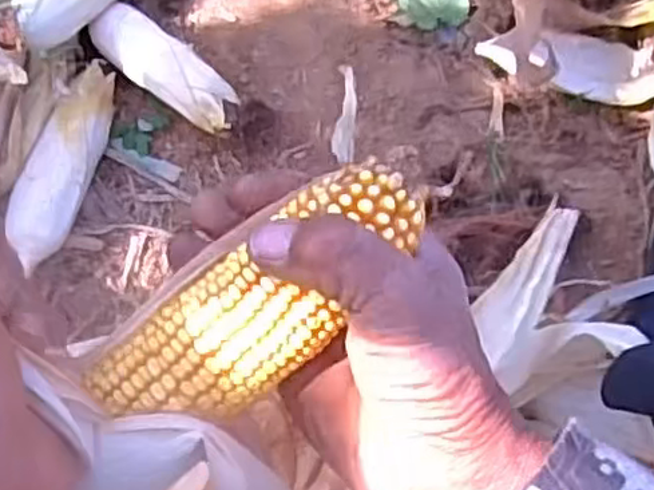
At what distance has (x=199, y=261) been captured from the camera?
1.123ft

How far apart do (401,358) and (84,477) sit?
125 millimetres

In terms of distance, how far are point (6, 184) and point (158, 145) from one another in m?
0.17

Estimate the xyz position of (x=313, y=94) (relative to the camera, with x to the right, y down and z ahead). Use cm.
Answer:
(-1.7, -15.6, 89.6)

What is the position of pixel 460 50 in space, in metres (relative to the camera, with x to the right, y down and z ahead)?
(0.141, -0.209, 0.956)

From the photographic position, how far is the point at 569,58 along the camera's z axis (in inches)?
36.54

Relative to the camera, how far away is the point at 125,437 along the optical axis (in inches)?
12.17

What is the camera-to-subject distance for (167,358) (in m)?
0.32

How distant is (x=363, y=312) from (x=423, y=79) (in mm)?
647

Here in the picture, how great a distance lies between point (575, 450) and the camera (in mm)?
298

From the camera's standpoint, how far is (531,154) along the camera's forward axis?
35.01 inches

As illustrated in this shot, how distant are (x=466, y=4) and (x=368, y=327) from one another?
76.8 centimetres

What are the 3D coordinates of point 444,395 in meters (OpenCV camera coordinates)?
(0.039, 0.052, 0.291)

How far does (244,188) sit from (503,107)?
612 mm

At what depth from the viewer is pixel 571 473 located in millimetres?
291

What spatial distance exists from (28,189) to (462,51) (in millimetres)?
487

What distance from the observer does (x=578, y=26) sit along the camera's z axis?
2.967ft

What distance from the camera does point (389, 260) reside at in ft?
0.95
